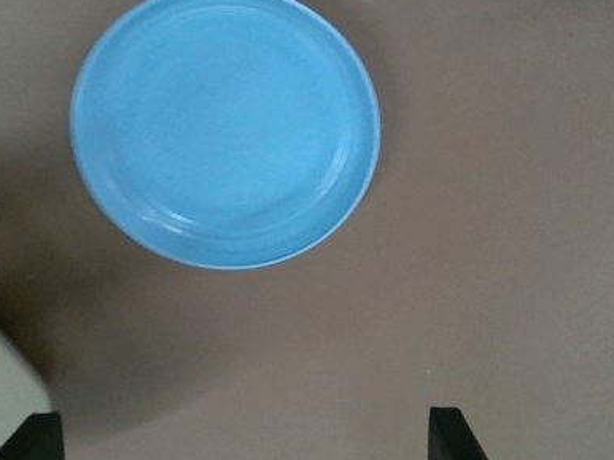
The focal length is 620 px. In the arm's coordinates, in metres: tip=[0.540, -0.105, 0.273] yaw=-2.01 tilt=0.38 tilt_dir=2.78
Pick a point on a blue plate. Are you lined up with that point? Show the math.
Blue plate: pixel (226, 120)
Going straight down, the gripper lands at: (259, 99)
Error right in the picture ≈ -0.022 m
Error up in the picture ≈ -0.014 m
Picture right, in the arm's axes = (cos(yaw), sin(yaw)) = (cos(-2.01), sin(-2.01)) = (-0.425, -0.905)
Picture up, in the arm's axes = (-sin(yaw), cos(yaw)) = (0.905, -0.425)
Move = error right · picture right + error up · picture up = -0.022 · (-0.425, -0.905) + (-0.014) · (0.905, -0.425) = (-0.003, 0.026) m
New position = tip + move = (0.540, -0.105) + (-0.003, 0.026) = (0.537, -0.079) m
Distance to move = √((-0.003)² + 0.026²) = 0.026 m
Lined up (within 0.02 m)? 0.026 ≥ 0.02, so no
